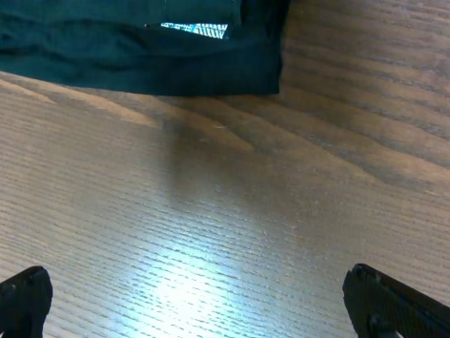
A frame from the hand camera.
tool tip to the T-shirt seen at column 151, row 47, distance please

Approx. 5.7 inches.

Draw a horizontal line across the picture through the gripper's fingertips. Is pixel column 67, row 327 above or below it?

Below.

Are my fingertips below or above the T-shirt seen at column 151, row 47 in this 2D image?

Below.

